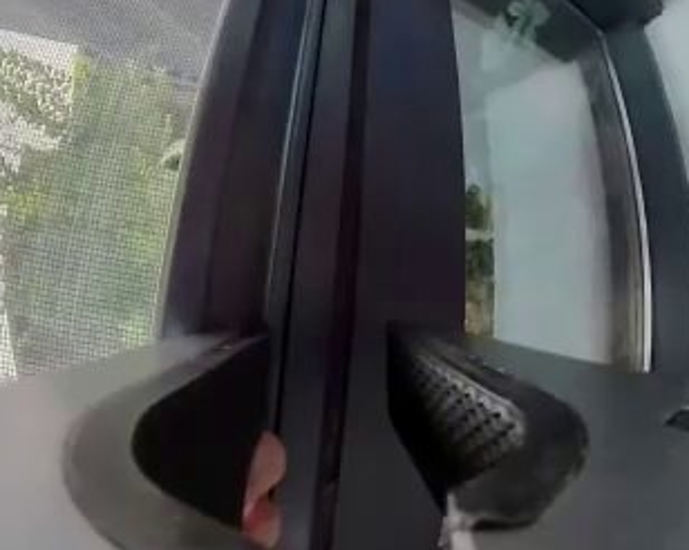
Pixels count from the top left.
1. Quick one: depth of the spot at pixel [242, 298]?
~10.2cm.
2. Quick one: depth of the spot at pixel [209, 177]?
~9.4cm.
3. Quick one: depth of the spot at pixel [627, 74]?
~47.0cm.
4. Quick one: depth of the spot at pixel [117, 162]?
~34.6cm.
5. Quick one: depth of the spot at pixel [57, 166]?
~30.4cm.
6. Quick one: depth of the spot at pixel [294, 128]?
~10.0cm.
